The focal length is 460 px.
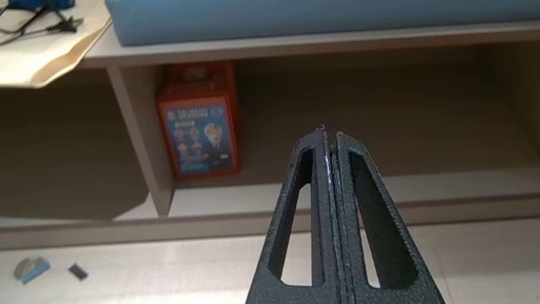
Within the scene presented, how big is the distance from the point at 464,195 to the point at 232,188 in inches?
18.22

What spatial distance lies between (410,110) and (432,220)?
0.293 meters

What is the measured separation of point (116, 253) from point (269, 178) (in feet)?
1.126

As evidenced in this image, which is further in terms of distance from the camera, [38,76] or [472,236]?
[472,236]

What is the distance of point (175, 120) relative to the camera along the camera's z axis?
0.889m

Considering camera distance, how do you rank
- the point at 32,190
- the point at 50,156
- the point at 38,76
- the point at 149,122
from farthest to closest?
the point at 50,156
the point at 32,190
the point at 149,122
the point at 38,76

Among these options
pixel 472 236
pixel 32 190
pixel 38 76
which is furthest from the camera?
pixel 32 190

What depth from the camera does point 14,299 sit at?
0.874m

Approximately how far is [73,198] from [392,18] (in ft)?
2.338

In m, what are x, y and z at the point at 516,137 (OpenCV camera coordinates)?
(0.544, -0.031, 0.989)

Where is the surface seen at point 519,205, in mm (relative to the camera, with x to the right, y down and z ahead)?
(498, 107, 891)

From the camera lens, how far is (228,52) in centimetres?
68.0

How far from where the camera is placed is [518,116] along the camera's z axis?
1020 millimetres

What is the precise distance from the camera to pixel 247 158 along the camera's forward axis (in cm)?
101.2

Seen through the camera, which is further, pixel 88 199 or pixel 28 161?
pixel 28 161

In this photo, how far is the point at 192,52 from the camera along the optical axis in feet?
2.235

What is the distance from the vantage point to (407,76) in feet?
3.895

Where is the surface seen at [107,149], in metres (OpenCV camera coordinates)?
(-0.367, -0.006, 1.061)

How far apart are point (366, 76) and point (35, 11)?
768 mm

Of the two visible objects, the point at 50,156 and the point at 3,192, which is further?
the point at 50,156

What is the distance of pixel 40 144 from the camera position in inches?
43.02

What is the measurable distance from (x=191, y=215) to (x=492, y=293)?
0.577 metres

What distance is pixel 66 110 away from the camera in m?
1.183
